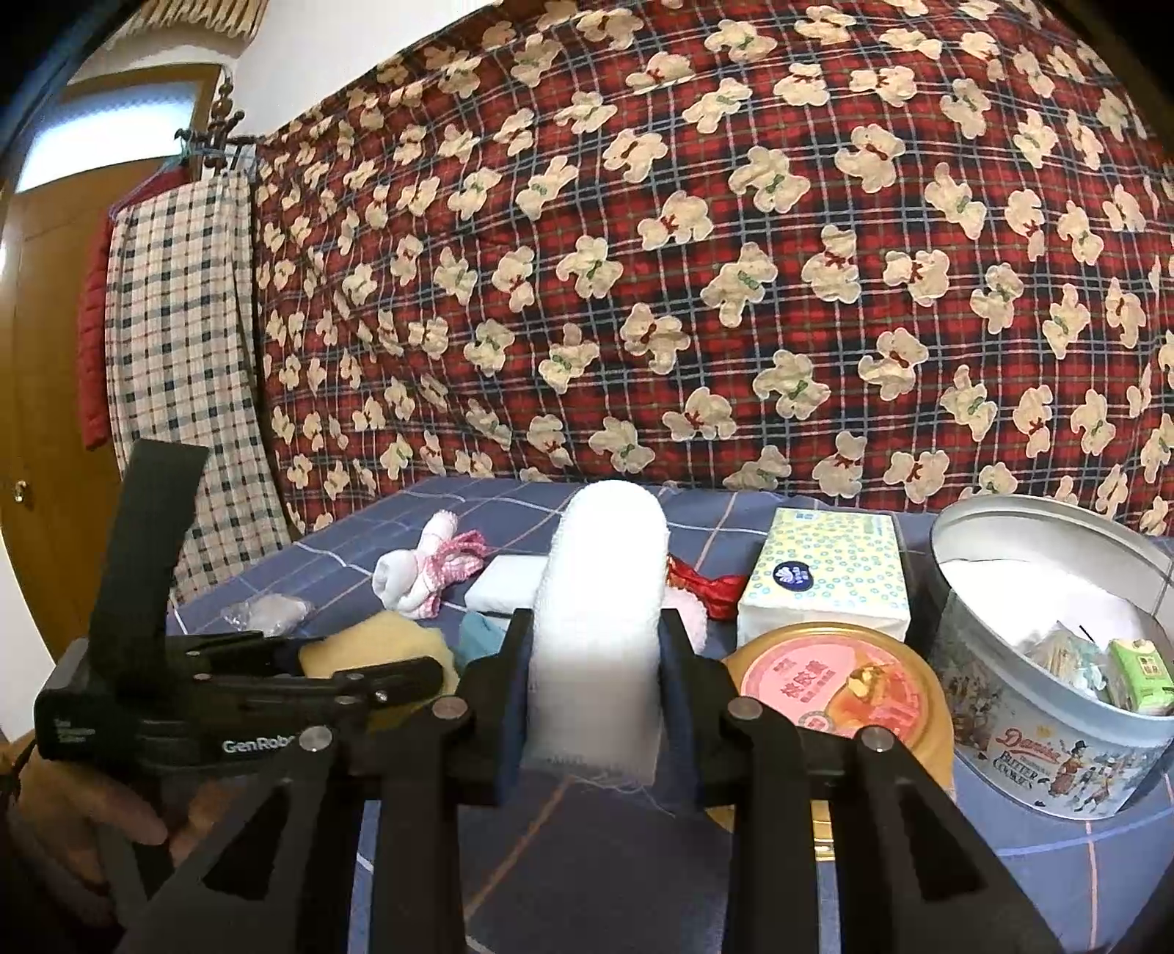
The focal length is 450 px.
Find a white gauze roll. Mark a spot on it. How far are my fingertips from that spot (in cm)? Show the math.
Where the fingertips would meet: at (596, 629), depth ~ 12.9 cm
White gauze roll: at (597, 624), depth ~ 9.9 cm
Ahead = object depth - fingertip depth = 9.9 - 12.9 = -3.0 cm
Right of the fingertips ~ 0.0 cm
Down from the fingertips ~ -1.0 cm
Total distance = sqrt(ahead**2 + right**2 + down**2) = sqrt((-3.0)**2 + 0.0**2 + (-1.0)**2) = 3.2 cm
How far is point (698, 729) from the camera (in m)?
0.073
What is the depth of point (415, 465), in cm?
71.5
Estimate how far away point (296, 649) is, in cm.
18.3
